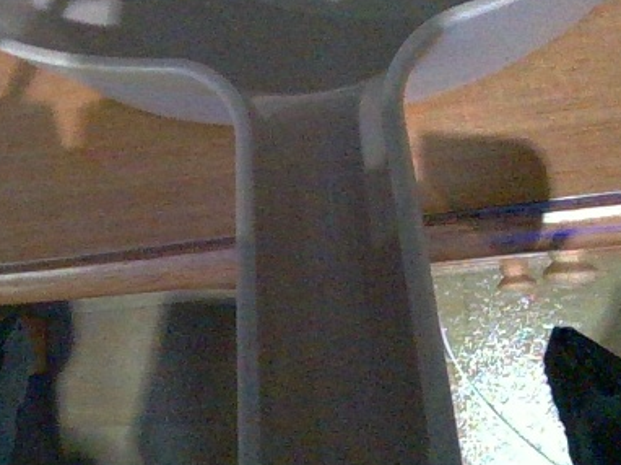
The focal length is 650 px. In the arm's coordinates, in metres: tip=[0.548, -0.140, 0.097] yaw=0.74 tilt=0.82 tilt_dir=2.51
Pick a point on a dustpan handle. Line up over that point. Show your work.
Dustpan handle: at (319, 348)
Spot straight below the gripper: (285, 345)
Gap right in the picture ≈ 0.005 m
Gap up in the picture ≈ 0.000 m
Picture right, in the arm's axes = (cos(yaw), sin(yaw)) = (cos(0.74), sin(0.74)) = (0.738, 0.674)
Picture up, in the arm's axes = (-sin(yaw), cos(yaw)) = (-0.674, 0.738)
Move = gap right × picture right + gap up × picture up = 0.005 × (0.738, 0.674) + 0.000 × (-0.674, 0.738) = (0.004, 0.003) m
New position = tip + move = (0.548, -0.140) + (0.004, 0.003) = (0.552, -0.137) m
Length of the move = √(0.004² + 0.003²) = 0.005 m
Lined up before the move (within 0.02 m)? 0.005 < 0.02, so yes
